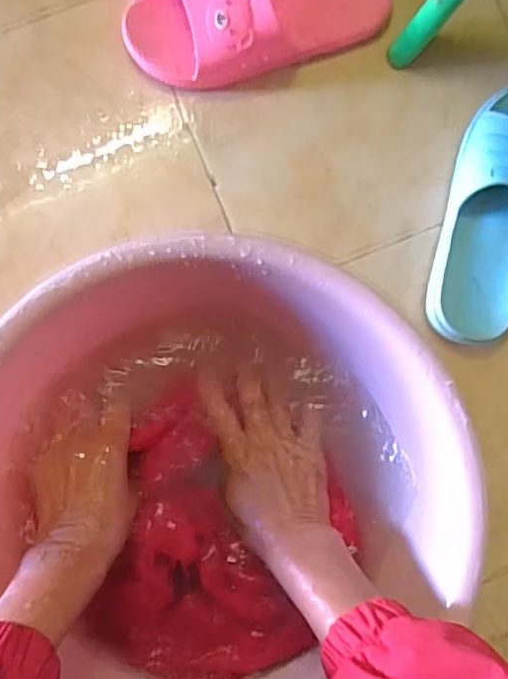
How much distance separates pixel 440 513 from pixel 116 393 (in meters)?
0.245

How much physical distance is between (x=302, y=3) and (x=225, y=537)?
1.481ft

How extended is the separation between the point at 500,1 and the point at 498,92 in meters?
0.106

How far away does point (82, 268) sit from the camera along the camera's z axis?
35.7 centimetres

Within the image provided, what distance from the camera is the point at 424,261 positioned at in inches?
21.05

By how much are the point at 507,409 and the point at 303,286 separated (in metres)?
0.262

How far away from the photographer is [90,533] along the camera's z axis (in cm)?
36.0

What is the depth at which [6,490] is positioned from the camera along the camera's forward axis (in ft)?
1.289

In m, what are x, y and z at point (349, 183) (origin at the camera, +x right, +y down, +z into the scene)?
(0.083, -0.137, 0.533)

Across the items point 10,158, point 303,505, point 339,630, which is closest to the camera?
point 339,630

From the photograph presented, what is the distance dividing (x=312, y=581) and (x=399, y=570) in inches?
3.78

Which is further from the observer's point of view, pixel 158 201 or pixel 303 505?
pixel 158 201

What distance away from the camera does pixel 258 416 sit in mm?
458

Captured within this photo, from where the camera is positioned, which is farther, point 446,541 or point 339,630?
point 446,541

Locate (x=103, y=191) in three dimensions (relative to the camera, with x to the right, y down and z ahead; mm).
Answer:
(-133, -129, 508)

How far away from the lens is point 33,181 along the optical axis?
1.626 ft

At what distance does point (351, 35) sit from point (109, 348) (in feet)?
1.139

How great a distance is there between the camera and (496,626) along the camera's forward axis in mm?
514

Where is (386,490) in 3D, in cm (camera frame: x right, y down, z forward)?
(9.8, 11.4, 44.0)

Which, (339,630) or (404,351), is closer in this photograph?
(339,630)

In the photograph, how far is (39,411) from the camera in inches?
16.29

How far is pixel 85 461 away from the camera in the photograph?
1.285 feet

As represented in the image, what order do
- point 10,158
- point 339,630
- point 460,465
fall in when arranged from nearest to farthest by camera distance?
point 339,630
point 460,465
point 10,158
